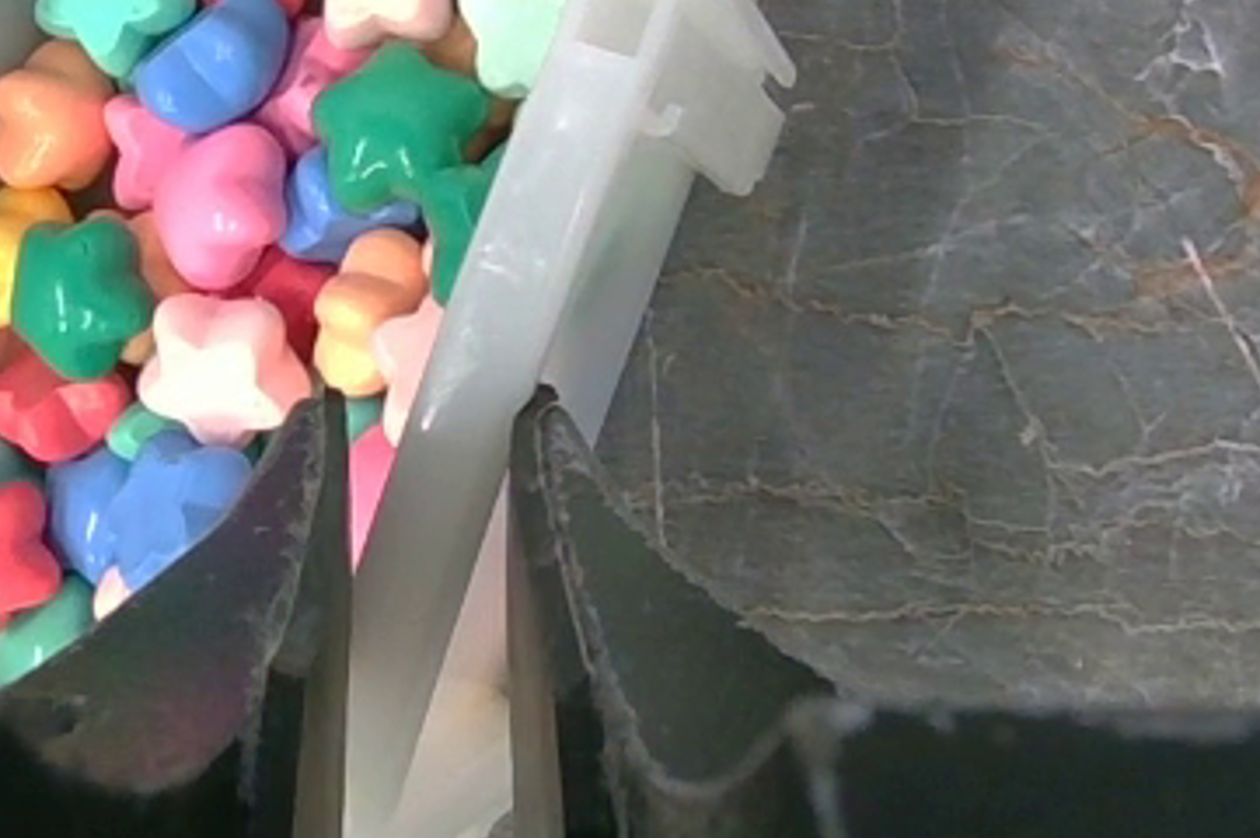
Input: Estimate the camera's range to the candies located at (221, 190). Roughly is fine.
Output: approximately 21 cm
